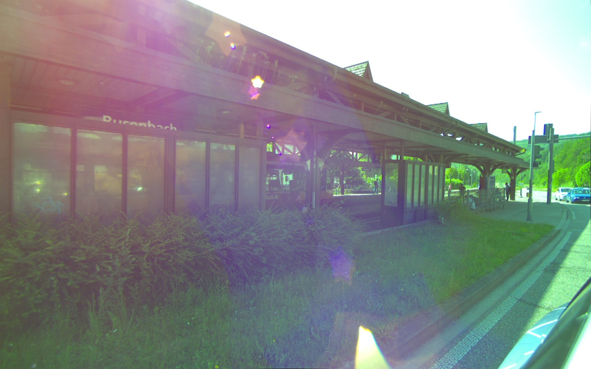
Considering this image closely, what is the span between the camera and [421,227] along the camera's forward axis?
360 inches

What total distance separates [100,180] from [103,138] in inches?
21.5

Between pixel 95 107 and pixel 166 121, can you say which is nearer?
pixel 95 107

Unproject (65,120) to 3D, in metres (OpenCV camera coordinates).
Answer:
(-2.81, -0.73, 3.79)

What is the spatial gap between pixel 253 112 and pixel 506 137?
23890 millimetres

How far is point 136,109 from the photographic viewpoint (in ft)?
18.6

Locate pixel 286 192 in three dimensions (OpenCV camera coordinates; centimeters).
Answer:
(-34, 67, 1878)

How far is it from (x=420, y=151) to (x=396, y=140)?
5075 mm

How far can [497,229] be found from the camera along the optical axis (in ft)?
28.9

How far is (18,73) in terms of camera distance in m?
4.00

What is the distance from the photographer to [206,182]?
5.15 metres

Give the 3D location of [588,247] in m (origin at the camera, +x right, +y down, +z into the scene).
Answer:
(7.13, 1.55, 7.34)

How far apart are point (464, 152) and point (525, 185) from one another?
32432 mm

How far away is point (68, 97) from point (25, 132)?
210 cm

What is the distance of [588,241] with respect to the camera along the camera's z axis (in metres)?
8.11

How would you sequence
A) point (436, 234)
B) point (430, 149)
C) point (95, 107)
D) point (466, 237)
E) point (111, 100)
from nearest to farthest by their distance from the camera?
point (95, 107) → point (111, 100) → point (466, 237) → point (436, 234) → point (430, 149)

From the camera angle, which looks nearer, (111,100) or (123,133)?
(123,133)

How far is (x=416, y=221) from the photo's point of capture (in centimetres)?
1073

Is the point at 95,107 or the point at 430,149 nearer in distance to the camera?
the point at 95,107

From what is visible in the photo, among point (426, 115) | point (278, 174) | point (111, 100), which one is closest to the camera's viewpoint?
point (111, 100)

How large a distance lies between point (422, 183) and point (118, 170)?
10.1 metres

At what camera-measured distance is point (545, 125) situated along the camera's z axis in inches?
1008

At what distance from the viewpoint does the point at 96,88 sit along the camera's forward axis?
4665 mm
